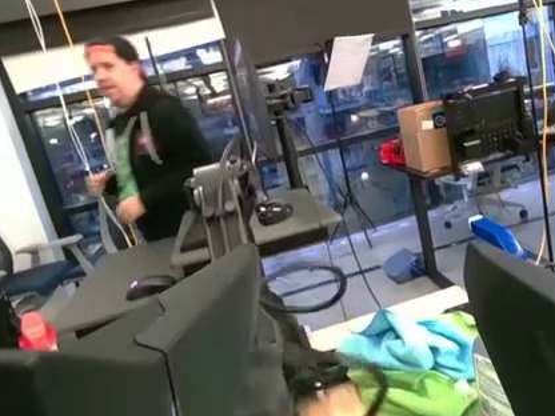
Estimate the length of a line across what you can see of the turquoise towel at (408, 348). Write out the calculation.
Actual span ~ 7.1 cm
Edge pixels: (405, 369), (413, 322)
Span in pixels = sqrt((413 - 405)**2 + (369 - 322)**2) = 48 px
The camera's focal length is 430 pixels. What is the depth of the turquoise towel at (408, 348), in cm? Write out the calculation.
Distance from the camera = focal length * actual span / span in pixels = 430 * 7.1 / 48 = 63.6 cm
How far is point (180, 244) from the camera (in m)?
1.197
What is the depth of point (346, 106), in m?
3.693
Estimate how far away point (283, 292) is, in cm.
313.5
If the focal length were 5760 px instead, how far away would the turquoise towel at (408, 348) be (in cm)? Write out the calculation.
Distance from the camera = focal length * actual span / span in pixels = 5760 * 7.1 / 48 = 852.0 cm
